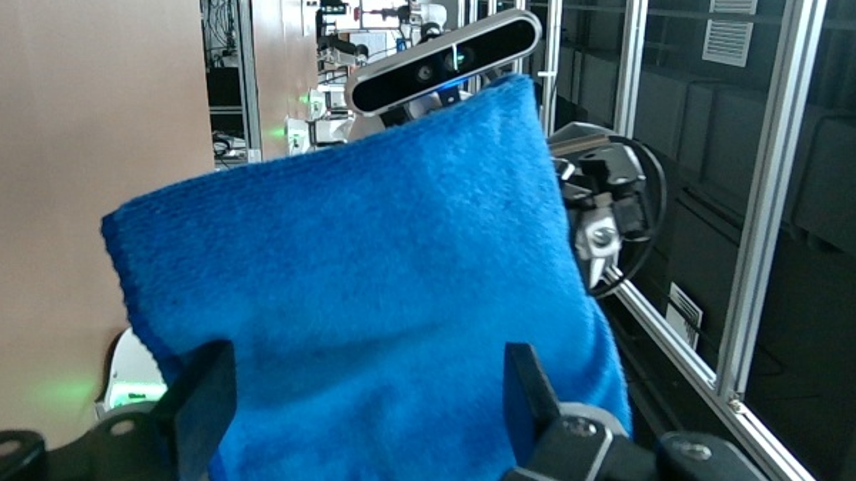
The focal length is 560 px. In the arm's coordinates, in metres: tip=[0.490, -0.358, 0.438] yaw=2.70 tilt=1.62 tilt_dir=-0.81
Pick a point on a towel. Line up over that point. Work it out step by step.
Towel: pixel (370, 297)
Spot straight below the gripper: (369, 383)
Offset right in the picture ~ -0.009 m
Offset up in the picture ~ -0.025 m (measured in the arm's xy plane; from this camera angle, the point appears above the landing spot)
Picture right, in the arm's axes = (cos(yaw), sin(yaw)) = (cos(2.70), sin(2.70)) = (-0.904, 0.427)
Picture up, in the arm's axes = (-sin(yaw), cos(yaw)) = (-0.427, -0.904)
Move = offset right * picture right + offset up * picture up = -0.009 * (-0.904, 0.427) + (-0.025) * (-0.427, -0.904) = (0.019, 0.019) m
Goal = tip + move = (0.490, -0.358) + (0.019, 0.019) = (0.509, -0.339) m
Distance to move = sqrt(0.019**2 + 0.019**2) = 0.027 m
Lined up to begin with (within 0.02 m)? 0.027 >= 0.02, so no
